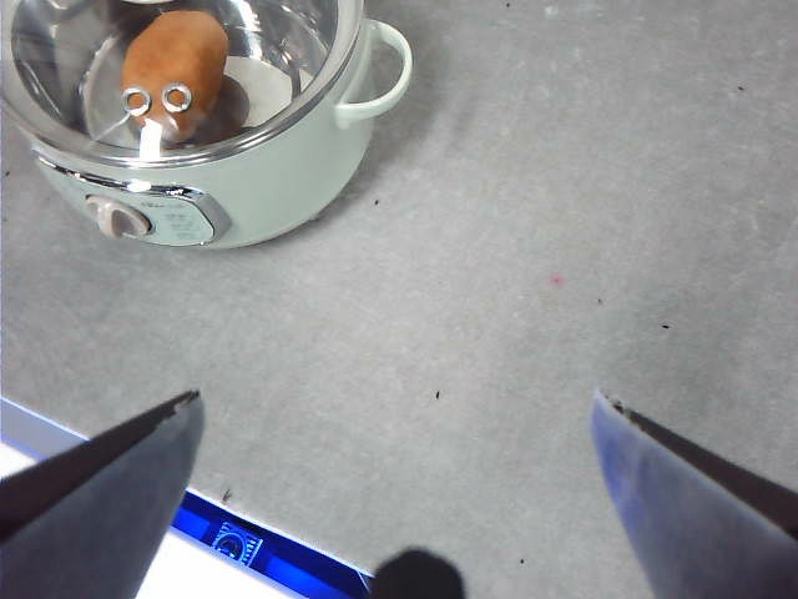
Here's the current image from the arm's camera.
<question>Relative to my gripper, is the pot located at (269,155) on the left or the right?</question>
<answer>left</answer>
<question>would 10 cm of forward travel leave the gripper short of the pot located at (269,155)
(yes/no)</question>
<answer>yes</answer>
